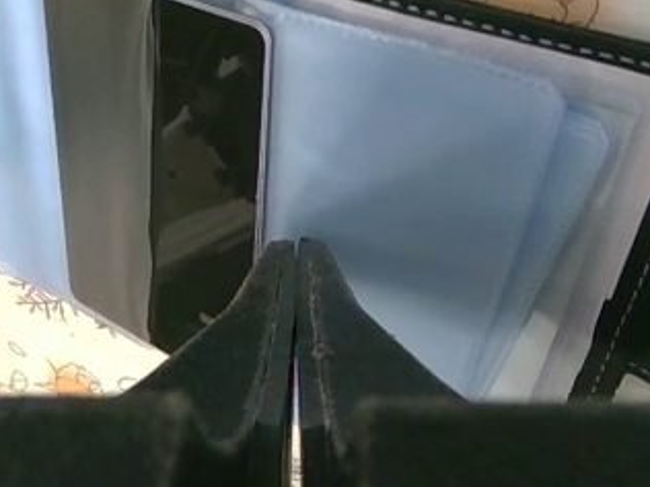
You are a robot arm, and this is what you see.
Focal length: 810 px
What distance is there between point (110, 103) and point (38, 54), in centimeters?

2.0cm

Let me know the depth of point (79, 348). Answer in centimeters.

22.6cm

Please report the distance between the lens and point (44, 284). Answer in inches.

8.2in

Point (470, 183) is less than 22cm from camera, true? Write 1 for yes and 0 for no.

1

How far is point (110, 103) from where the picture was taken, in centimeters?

16.5cm

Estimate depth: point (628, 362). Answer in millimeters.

147mm

